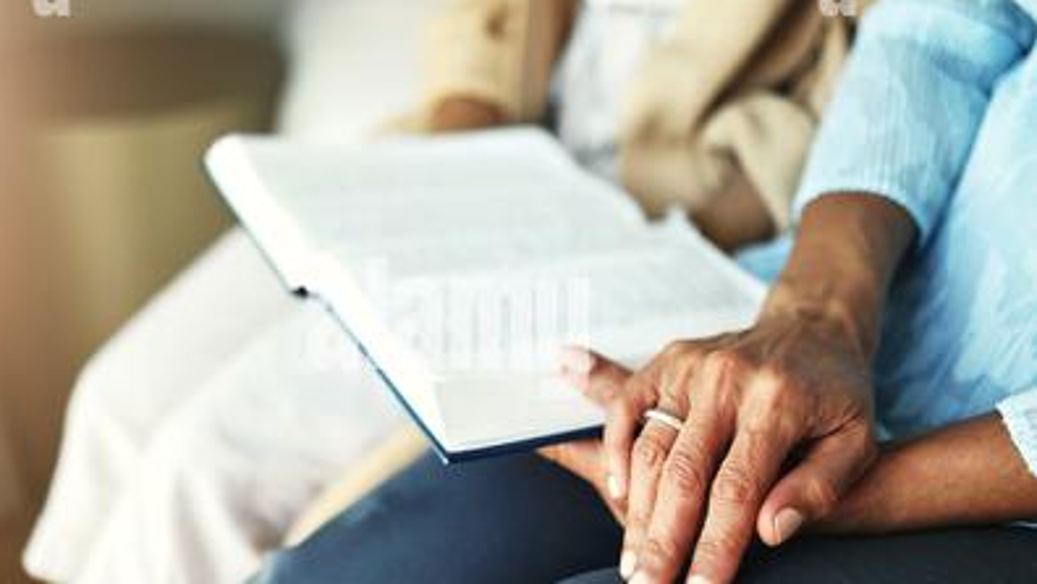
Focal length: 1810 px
The estimated depth of point x=784, y=310 from the camera is 32.2 inches.
The estimated depth of the open book from the camera is 34.6 inches.
The estimated depth of point x=504, y=100 from the camera is 45.1 inches.
The estimated depth of point x=721, y=386 from the camera is 29.7 inches.
The estimated depth of point x=263, y=470 from the camera is 38.5 inches.
The actual distance between the open book at pixel x=480, y=271 and point x=504, y=100 is close to 11.5 inches.
The vector from point x=263, y=470 to point x=721, y=386 has a length of 12.3 inches.
